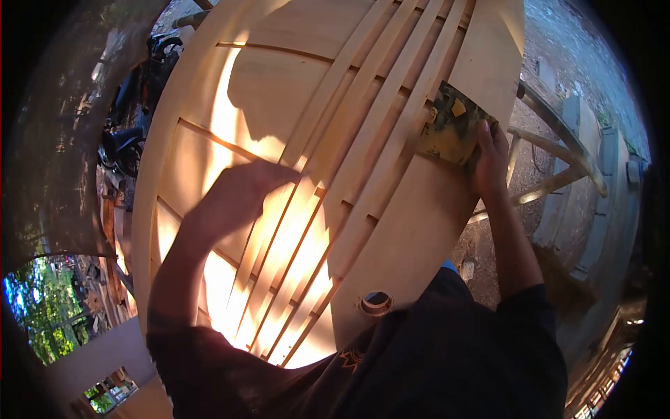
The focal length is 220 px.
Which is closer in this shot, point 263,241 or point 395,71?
point 395,71

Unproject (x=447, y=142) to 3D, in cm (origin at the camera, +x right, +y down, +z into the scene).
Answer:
(17.3, -11.0, 26.5)

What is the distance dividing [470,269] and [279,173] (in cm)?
133.3

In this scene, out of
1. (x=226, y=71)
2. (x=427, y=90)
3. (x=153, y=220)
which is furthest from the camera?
(x=153, y=220)

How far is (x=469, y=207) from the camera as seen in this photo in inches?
11.41

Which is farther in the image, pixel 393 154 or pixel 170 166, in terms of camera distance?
pixel 170 166

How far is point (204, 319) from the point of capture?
46.7cm

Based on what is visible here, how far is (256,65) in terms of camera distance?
13.37 inches

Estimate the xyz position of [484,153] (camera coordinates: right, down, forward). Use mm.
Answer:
(209, -87, 224)

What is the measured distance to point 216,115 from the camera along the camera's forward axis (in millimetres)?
371

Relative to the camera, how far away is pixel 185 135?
0.397 m

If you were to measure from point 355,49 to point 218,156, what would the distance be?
1.096 ft

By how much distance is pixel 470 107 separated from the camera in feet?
0.727

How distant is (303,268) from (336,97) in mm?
298

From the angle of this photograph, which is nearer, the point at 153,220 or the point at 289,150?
the point at 289,150

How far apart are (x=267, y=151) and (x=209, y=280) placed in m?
0.328

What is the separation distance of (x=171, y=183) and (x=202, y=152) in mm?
133

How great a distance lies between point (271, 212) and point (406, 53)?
0.374m

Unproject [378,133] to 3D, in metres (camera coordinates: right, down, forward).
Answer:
(0.078, -0.134, 0.314)

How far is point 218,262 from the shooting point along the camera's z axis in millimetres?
421

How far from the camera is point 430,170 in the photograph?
29.1 cm

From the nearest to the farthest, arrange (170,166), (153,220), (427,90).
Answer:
(427,90)
(170,166)
(153,220)

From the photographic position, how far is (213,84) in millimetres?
365
